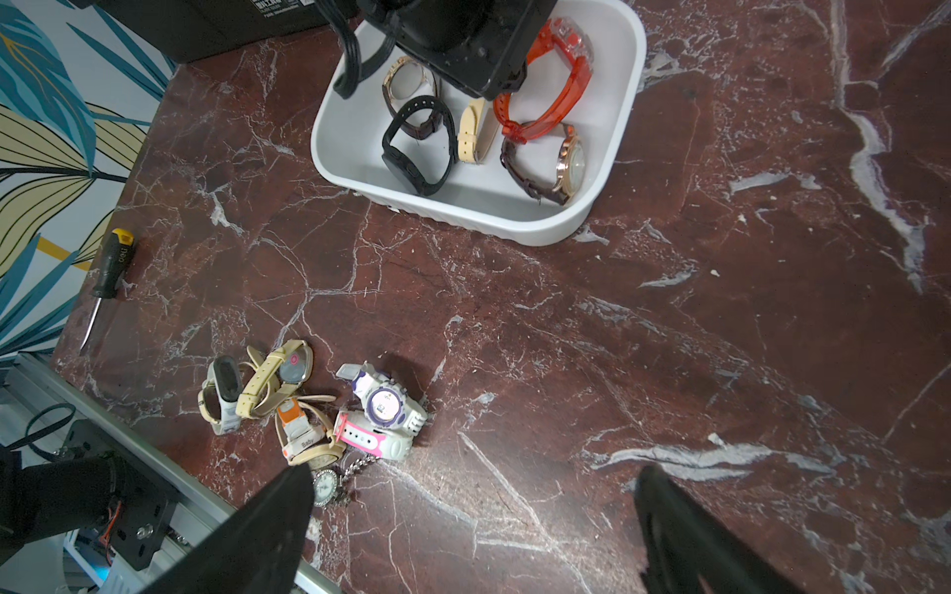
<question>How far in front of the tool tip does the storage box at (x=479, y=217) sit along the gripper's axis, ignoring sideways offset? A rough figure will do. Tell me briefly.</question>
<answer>Still 15cm.</answer>
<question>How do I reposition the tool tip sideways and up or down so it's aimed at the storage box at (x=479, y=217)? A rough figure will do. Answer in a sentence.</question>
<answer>You'd go 1cm right and 3cm up.</answer>
